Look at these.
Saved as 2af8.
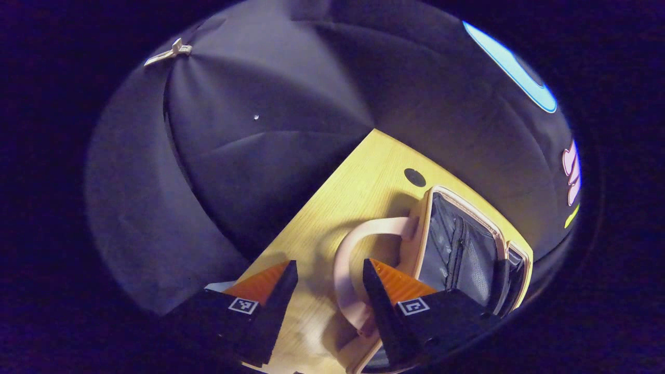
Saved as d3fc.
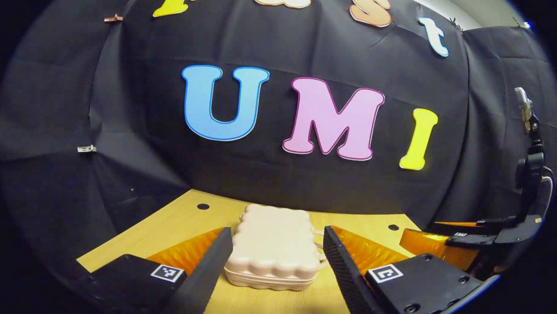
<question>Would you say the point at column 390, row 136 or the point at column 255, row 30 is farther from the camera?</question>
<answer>the point at column 390, row 136</answer>
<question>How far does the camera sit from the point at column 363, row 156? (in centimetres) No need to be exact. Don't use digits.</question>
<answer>sixty-nine centimetres</answer>
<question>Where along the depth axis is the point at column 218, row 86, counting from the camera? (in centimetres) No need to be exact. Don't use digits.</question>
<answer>sixty-two centimetres</answer>
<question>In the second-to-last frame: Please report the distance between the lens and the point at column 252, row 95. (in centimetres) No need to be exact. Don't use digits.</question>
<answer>twenty-five centimetres</answer>
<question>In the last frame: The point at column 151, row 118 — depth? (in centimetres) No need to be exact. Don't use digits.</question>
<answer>sixty-eight centimetres</answer>
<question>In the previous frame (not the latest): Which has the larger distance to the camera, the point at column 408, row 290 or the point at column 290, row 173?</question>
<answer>the point at column 290, row 173</answer>
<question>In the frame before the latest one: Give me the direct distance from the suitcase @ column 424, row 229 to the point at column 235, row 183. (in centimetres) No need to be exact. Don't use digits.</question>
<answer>forty centimetres</answer>
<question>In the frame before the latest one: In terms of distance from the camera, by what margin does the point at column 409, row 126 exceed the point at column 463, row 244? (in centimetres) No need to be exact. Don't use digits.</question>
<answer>seventeen centimetres</answer>
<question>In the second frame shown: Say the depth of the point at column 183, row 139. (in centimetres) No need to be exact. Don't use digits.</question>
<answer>seventy-one centimetres</answer>
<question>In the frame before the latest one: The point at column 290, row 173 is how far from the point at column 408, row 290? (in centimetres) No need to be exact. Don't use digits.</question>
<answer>thirty-eight centimetres</answer>
